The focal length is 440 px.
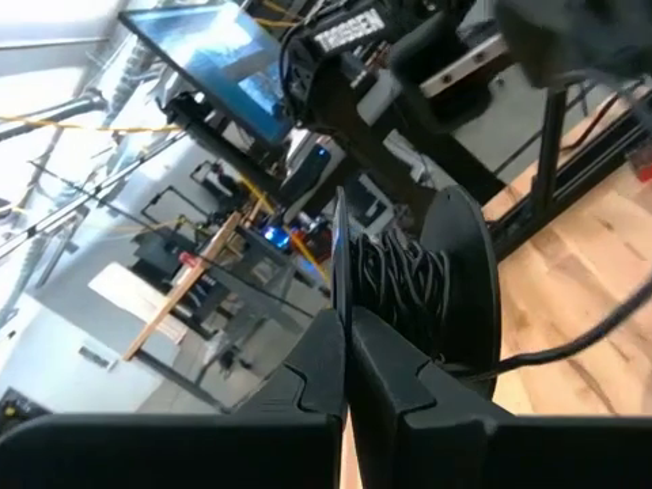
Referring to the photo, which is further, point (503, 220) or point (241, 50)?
point (241, 50)

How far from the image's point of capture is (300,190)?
3.619 ft

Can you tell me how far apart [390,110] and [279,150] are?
27.5 centimetres

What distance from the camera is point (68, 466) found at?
3.4 centimetres

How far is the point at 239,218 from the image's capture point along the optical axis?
11.158ft

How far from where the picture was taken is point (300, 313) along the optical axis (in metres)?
3.333

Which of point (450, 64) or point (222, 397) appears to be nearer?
point (450, 64)

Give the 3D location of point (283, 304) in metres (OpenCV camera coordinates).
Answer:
(-0.316, 0.440, 3.199)

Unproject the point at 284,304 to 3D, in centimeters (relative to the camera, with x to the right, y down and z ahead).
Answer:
(-30.8, 44.5, 322.9)

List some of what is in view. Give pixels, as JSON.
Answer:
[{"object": "thin wire", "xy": [402, 283]}]

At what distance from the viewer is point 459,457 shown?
0.160 ft

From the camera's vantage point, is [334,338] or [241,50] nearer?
[334,338]

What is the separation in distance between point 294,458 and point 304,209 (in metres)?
1.076

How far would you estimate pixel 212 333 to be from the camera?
3.658 metres

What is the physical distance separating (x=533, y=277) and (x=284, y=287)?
9.233ft

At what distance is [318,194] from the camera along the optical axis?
1080 millimetres

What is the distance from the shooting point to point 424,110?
0.880ft
